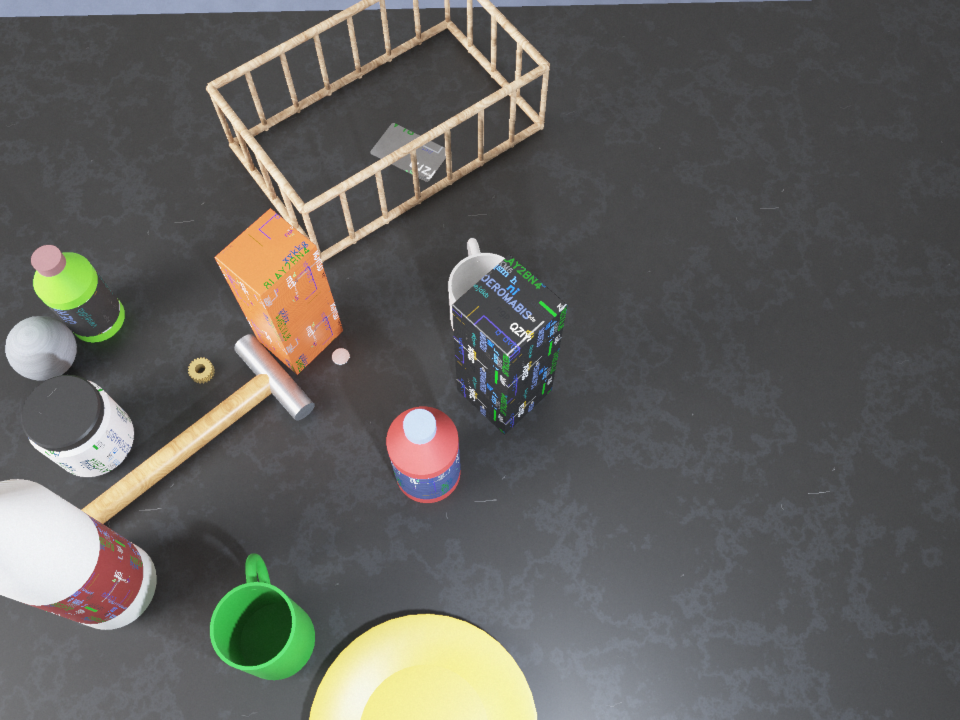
Q: Distance, the box at pixel (507, 342) to point (356, 683)? Give it in centimetres. Roughly is fine. Number only.
A: 37
Q: Please compare point (50, 237) and the box at pixel (507, 342) and say which is nearer to the camera.
A: box at pixel (507, 342)
Q: What's the distance to point (288, 200) from the camera position? Give it in centimetres. Roughly is fine. Number only.
A: 105
Q: Does point (57, 146) or the hammer at pixel (208, 427) sit farther from the camera?
A: point (57, 146)
